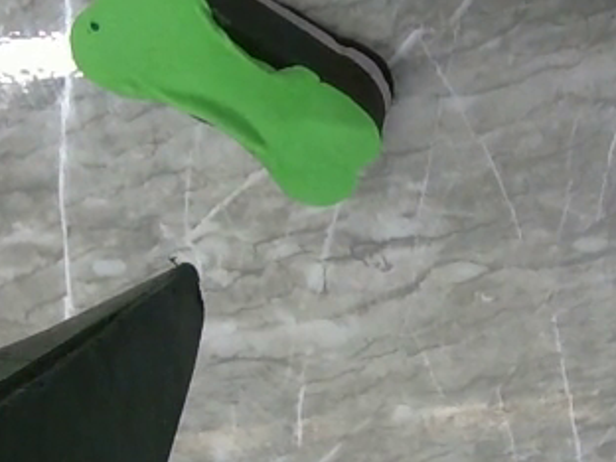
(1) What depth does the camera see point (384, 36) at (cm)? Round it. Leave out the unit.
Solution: 19
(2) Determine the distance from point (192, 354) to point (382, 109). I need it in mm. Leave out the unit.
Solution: 74
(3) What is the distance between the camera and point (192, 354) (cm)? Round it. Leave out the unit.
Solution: 15
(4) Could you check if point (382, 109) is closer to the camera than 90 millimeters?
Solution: no
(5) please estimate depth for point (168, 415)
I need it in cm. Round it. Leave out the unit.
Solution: 14
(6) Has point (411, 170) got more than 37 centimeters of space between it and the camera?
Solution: no
